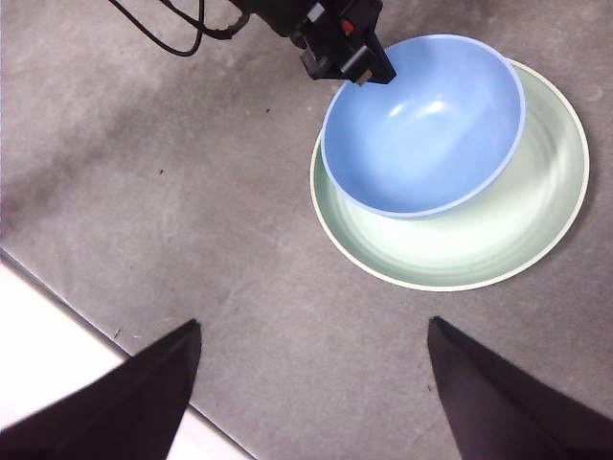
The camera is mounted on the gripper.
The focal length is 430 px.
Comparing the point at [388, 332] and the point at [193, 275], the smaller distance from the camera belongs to the point at [388, 332].
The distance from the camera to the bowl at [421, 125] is 35 centimetres.
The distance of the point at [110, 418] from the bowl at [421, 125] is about 32 centimetres.
